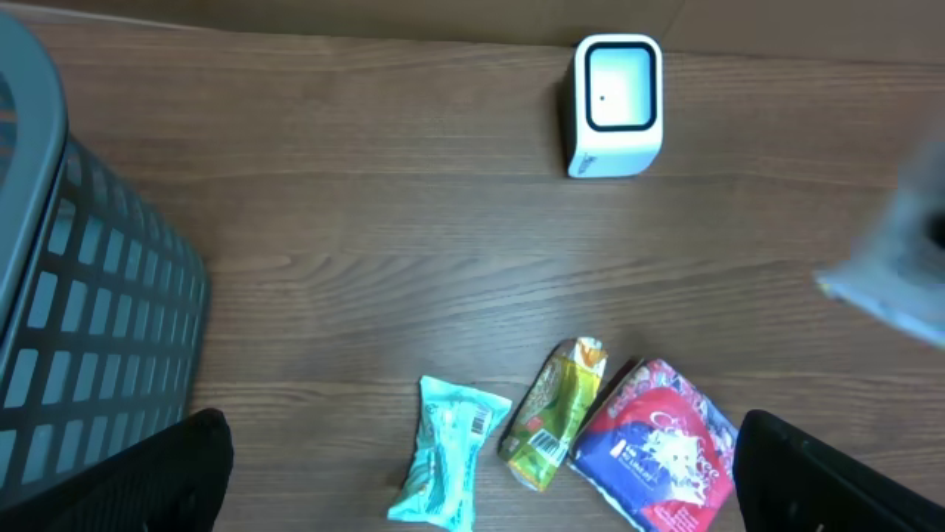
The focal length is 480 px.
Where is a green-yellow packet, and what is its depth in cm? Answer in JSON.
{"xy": [536, 444], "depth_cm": 40.5}
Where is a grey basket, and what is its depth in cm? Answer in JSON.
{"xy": [104, 274], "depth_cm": 27.3}
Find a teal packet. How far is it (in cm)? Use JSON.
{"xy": [464, 413], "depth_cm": 43.1}
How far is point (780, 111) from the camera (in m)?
0.568
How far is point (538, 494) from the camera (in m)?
0.450
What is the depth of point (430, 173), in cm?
51.1
